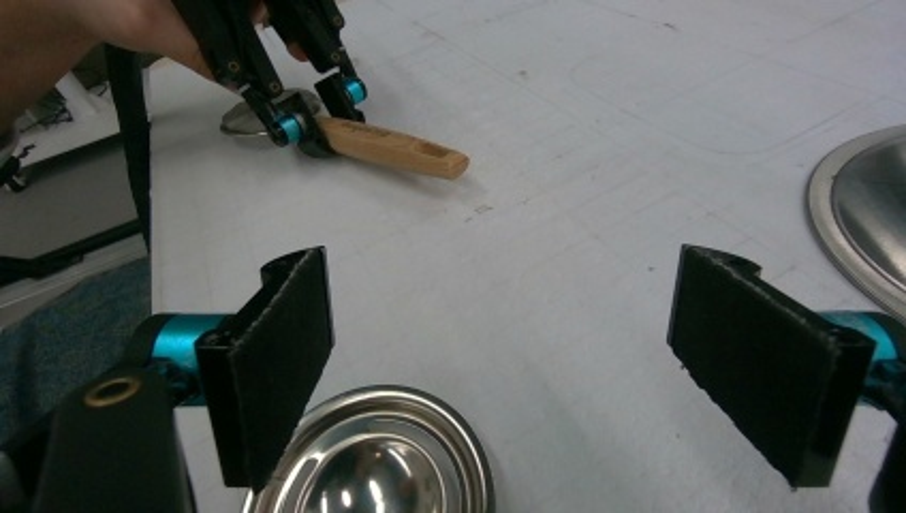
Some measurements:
### Toward the handle seen at (x=368, y=144) in the image: is the small shiny steel bowl seen at (x=385, y=454) moved up or down?
up

### Based on the photo, is the handle seen at (x=368, y=144) narrow enough to grip with fingers that open to 5 cm?
Yes.

### Which way does the handle seen at (x=368, y=144) need to move relative to the camera to reach the small shiny steel bowl seen at (x=385, y=454), farther or closer?
closer

